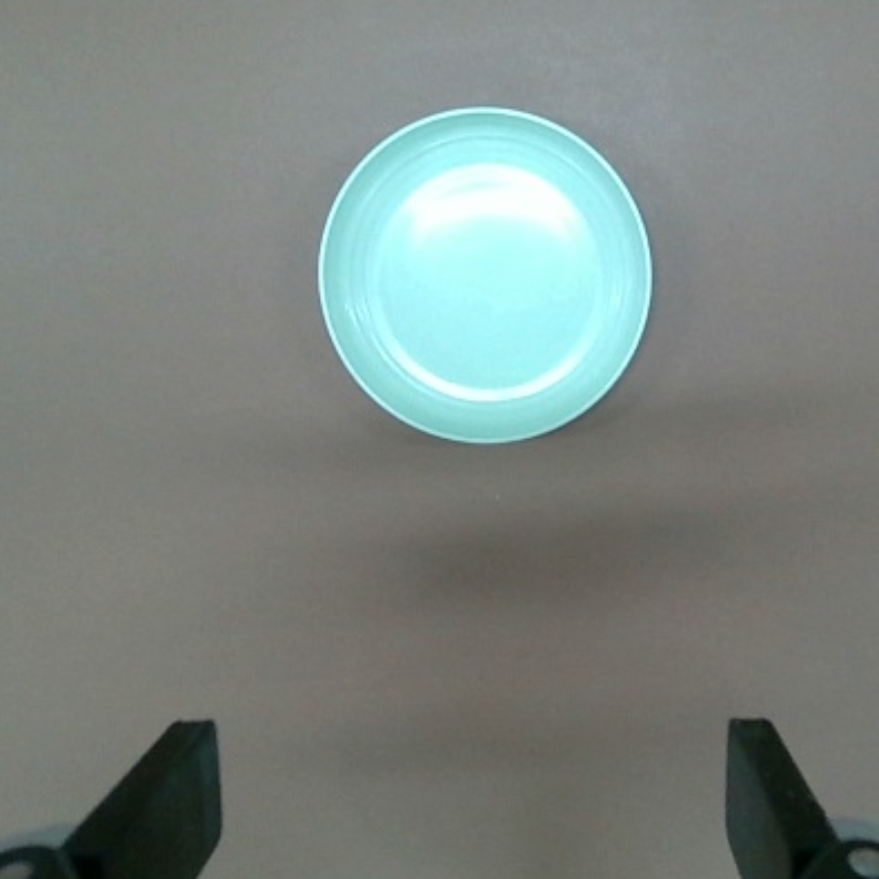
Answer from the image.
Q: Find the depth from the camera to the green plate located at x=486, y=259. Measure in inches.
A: The depth is 20.8 inches.
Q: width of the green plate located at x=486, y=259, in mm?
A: My estimate is 197 millimetres.
